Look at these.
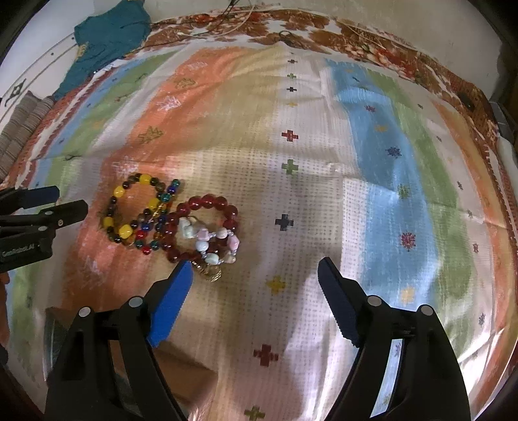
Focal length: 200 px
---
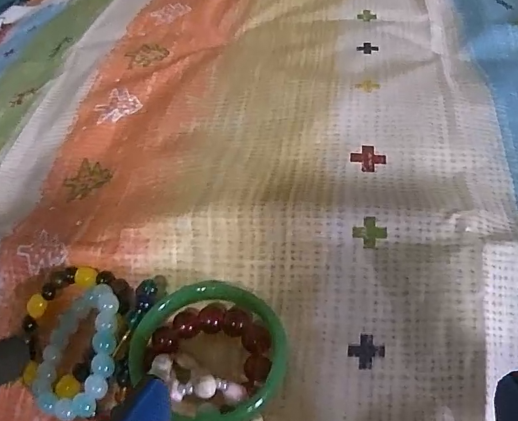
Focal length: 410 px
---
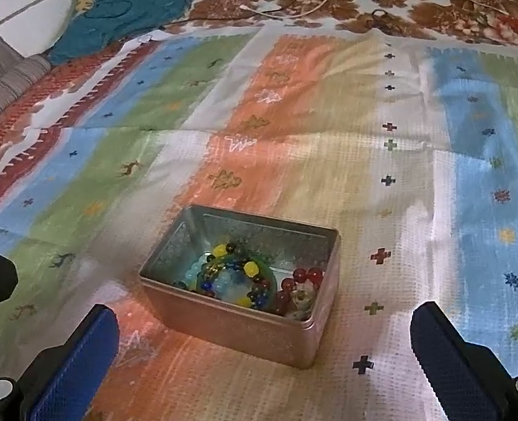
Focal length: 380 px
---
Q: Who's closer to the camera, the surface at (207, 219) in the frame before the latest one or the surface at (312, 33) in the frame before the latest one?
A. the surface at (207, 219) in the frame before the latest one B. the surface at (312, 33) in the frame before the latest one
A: A
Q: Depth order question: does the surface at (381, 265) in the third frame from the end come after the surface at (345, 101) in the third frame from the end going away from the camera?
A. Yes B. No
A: B
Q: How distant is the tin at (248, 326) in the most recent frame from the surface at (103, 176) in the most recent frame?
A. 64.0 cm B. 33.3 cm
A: B
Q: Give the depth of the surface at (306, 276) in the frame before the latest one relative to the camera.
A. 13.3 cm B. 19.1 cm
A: B
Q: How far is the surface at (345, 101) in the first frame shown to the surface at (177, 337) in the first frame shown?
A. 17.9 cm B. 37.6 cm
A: B
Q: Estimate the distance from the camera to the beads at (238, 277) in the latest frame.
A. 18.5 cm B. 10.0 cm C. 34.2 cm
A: C
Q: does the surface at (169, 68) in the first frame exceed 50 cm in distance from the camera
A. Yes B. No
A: B
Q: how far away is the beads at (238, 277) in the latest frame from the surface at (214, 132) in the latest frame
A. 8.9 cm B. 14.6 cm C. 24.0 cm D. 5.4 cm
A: C
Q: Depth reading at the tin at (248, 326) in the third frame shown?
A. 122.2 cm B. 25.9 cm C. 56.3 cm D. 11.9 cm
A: B
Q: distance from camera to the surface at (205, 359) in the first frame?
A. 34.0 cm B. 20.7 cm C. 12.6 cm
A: C
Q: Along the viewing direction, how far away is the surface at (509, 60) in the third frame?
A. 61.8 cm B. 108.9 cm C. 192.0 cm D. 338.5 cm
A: A
